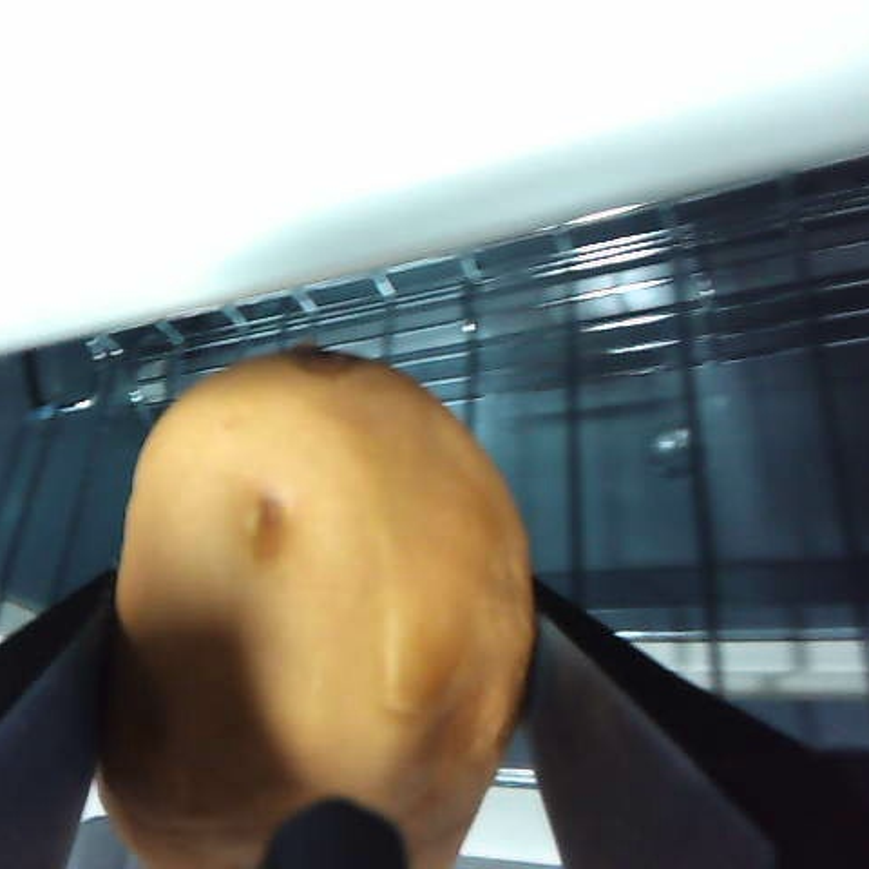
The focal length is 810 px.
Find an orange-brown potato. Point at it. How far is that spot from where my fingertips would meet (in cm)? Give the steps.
Where the fingertips would meet: pixel (325, 589), depth ≈ 13.4 cm
Orange-brown potato: pixel (324, 589), depth ≈ 9.1 cm
Ahead = object depth - fingertip depth = 9.1 - 13.4 = -4.3 cm
Right of the fingertips ≈ 0.0 cm
Down from the fingertips ≈ -0.8 cm
Straight-line distance = √(ahead² + right² + down²) = √((-4.3)² + 0.0² + (-0.8)²) = 4.4 cm
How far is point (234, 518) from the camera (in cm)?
9.5
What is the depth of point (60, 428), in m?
0.258
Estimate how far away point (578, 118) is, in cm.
5.1
